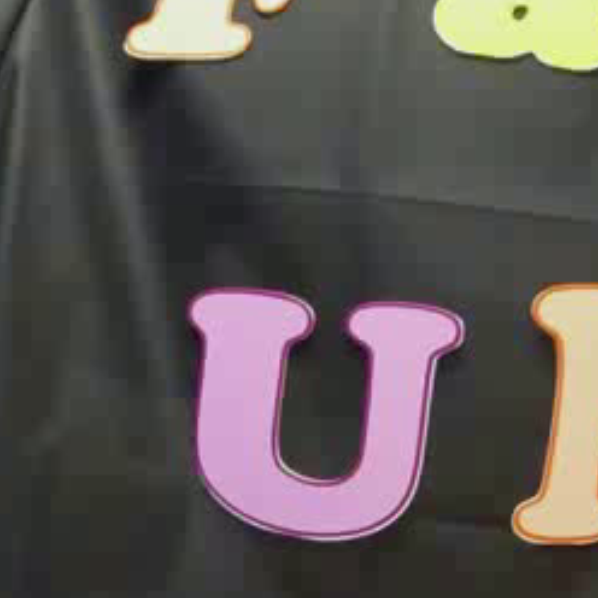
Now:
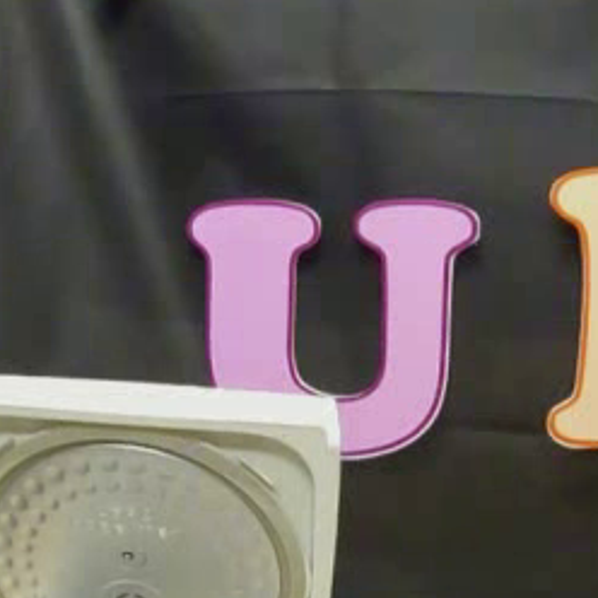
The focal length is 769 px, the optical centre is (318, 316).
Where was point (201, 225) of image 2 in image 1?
[200, 310]
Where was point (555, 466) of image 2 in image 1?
[516, 560]
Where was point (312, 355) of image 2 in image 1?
[294, 441]
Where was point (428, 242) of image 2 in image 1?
[413, 343]
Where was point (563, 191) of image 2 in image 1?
[544, 304]
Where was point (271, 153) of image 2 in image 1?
[274, 247]
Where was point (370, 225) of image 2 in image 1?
[360, 323]
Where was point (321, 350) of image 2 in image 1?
[304, 437]
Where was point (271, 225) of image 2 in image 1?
[267, 315]
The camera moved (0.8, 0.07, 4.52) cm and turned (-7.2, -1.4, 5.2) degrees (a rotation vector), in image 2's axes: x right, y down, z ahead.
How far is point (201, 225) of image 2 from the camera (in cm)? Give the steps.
In image 1: (200, 310)
Lens distortion: too large to triangulate
Estimated depth ≈ 81.8 cm
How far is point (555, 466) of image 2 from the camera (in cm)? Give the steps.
In image 1: (516, 560)
Lens distortion: too large to triangulate
Estimated depth ≈ 72.0 cm
